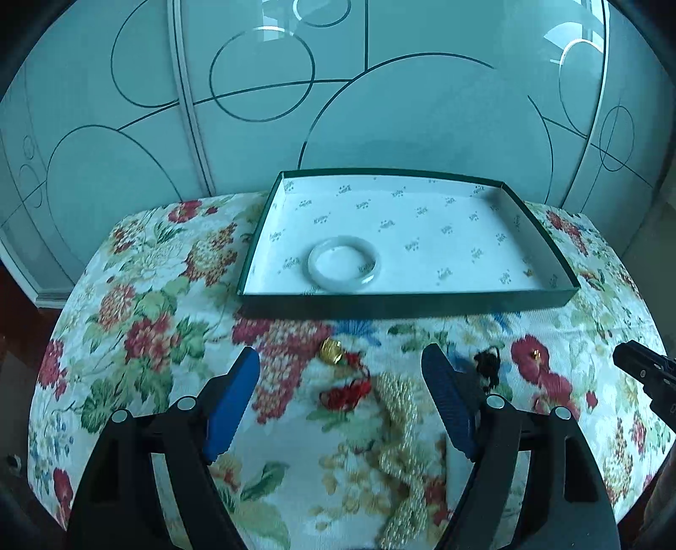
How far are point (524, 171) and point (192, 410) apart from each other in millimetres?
546

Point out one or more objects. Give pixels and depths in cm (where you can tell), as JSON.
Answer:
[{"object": "pearl strand", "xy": [402, 427]}, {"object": "green box", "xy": [406, 301], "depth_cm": 18.9}, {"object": "pale jade bangle", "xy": [344, 265]}, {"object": "small gold stud", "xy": [535, 353], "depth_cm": 17.9}]

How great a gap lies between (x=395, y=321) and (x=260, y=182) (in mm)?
317

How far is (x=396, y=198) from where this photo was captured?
1.084 ft

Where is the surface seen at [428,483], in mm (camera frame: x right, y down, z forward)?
(57, 130, 124)

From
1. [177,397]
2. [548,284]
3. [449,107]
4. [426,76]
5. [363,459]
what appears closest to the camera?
[363,459]

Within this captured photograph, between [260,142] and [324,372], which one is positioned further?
[260,142]

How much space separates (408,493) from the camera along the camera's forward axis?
0.119m

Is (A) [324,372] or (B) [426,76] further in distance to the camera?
(B) [426,76]

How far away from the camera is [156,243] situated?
28.6 cm

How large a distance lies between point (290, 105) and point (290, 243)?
0.677 ft

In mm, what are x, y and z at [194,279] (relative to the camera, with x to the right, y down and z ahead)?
(-154, -4, 242)

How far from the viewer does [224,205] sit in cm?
33.3

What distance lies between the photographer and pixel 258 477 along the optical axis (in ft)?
0.421

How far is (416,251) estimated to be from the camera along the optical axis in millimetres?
263

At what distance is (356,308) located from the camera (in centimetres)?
19.5

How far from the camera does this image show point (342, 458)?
140 millimetres

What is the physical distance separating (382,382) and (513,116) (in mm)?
436
